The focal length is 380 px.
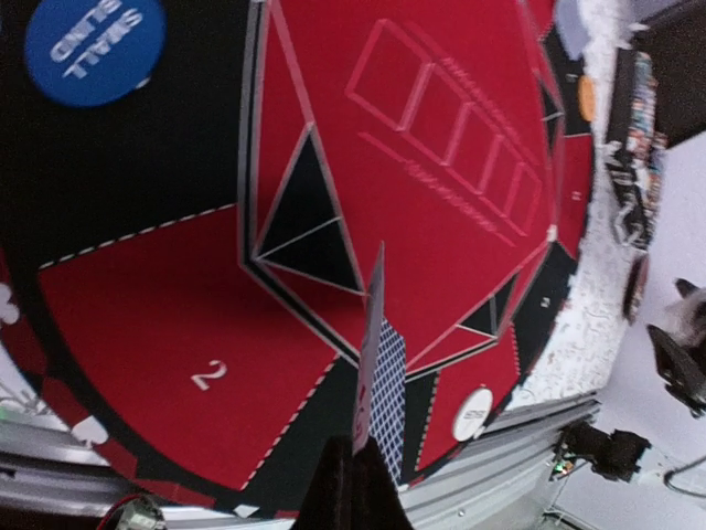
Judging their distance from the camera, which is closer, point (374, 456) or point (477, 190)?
point (374, 456)

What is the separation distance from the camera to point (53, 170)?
9.2 centimetres

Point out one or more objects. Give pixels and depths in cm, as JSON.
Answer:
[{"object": "blue SMALL BLIND disc", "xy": [95, 43], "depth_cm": 8.7}]

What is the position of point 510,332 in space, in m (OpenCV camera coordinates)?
(0.130, 0.059, 0.283)

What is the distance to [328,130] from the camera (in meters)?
0.149

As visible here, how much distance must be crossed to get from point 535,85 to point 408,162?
15.2cm

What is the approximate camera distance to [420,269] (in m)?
0.200

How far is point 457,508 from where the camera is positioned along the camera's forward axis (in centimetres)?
32.1

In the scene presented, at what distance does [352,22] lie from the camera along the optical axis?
14.3cm

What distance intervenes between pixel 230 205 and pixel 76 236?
0.057 m

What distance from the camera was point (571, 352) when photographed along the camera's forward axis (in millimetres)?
421

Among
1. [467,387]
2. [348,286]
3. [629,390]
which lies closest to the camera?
[348,286]

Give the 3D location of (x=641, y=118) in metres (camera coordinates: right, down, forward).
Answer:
(0.361, -0.175, 0.345)

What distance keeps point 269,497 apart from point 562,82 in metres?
0.373

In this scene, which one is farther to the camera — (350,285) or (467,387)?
(467,387)

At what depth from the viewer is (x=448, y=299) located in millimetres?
221

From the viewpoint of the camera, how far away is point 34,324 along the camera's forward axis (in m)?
0.096

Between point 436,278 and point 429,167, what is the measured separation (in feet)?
0.207
